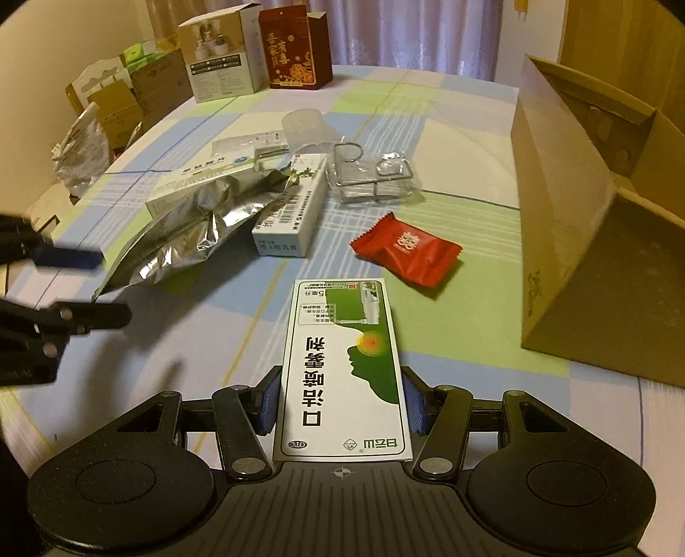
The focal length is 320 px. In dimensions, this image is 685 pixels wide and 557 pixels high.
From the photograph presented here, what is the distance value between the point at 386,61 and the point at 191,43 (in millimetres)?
1124

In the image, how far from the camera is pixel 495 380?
0.591 feet

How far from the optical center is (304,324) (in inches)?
5.33

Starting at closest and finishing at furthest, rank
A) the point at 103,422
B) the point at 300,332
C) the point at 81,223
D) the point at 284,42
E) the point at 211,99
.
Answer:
the point at 300,332
the point at 103,422
the point at 81,223
the point at 284,42
the point at 211,99

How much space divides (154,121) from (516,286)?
4.280ft

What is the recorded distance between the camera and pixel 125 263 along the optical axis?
184 millimetres

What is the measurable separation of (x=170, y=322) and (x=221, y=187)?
0.363ft

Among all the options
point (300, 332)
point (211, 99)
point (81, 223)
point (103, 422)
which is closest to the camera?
point (300, 332)

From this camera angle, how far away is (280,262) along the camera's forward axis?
24.9 cm

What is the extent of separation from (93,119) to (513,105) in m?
1.279

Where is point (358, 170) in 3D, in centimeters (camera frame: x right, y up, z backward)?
(1.7, 11.7, -28.1)

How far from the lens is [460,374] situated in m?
0.185

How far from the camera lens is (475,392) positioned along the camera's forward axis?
17.7 centimetres

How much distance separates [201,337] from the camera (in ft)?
0.700

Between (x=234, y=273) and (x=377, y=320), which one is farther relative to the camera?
(x=234, y=273)

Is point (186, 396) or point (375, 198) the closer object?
point (186, 396)

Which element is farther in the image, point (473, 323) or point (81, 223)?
point (81, 223)

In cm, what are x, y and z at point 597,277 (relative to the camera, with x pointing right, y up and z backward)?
(12.7, 1.0, -12.1)

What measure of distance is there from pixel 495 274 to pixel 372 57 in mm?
1450

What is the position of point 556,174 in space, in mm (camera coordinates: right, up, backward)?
(139, 79, -161)

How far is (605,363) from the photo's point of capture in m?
0.164

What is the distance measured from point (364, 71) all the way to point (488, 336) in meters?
0.595

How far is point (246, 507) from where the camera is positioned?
4.6cm
